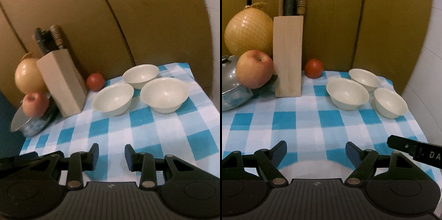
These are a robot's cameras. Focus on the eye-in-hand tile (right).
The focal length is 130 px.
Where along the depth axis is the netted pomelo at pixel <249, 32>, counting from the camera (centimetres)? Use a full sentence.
The camera sees the netted pomelo at pixel <249, 32> at a depth of 21.4 cm.

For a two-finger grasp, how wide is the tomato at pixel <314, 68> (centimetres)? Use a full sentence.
The estimated width of the tomato at pixel <314, 68> is 6.4 cm.

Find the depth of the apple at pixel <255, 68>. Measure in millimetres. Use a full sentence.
The z-distance from the camera to the apple at pixel <255, 68> is 199 mm.

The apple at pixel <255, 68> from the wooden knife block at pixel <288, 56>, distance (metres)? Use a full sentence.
Taking depth into account, the apple at pixel <255, 68> and the wooden knife block at pixel <288, 56> are 0.107 m apart.

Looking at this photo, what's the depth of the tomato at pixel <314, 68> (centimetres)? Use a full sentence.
The camera is separated from the tomato at pixel <314, 68> by 39.4 cm.

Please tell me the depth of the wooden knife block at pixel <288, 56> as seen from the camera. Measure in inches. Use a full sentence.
Relative to the camera, the wooden knife block at pixel <288, 56> sits at a depth of 10.9 in.

